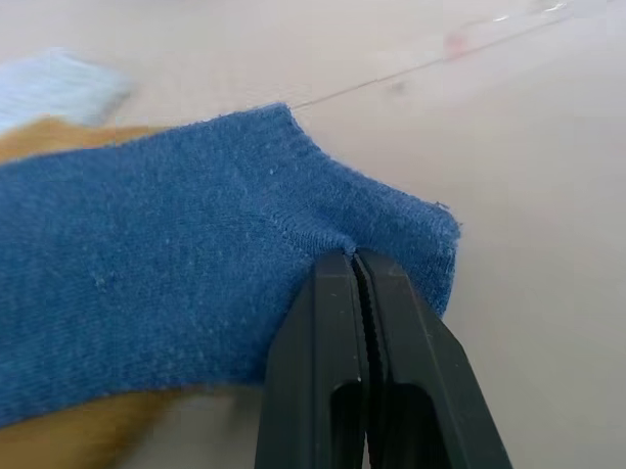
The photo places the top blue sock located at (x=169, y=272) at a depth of 96 millimeters.
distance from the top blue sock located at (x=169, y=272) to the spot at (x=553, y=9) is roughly 209 millimeters
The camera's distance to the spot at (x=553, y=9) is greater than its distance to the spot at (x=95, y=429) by 105 millimeters.
